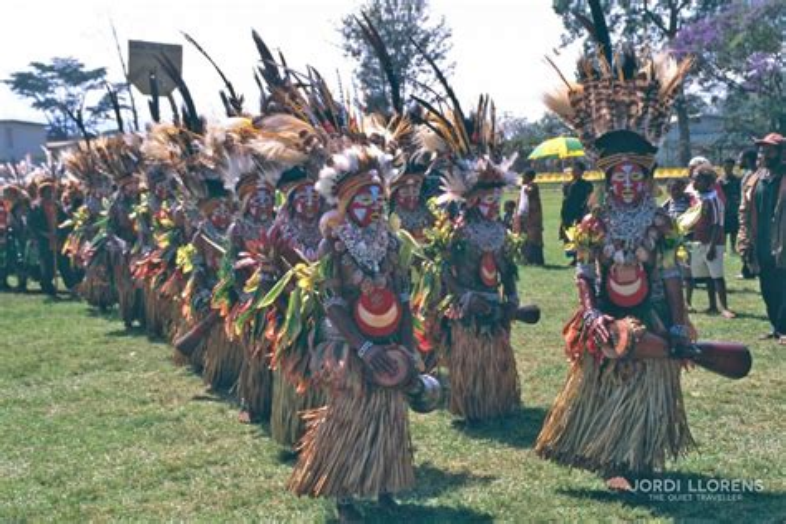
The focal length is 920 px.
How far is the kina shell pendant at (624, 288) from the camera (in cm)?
558.6
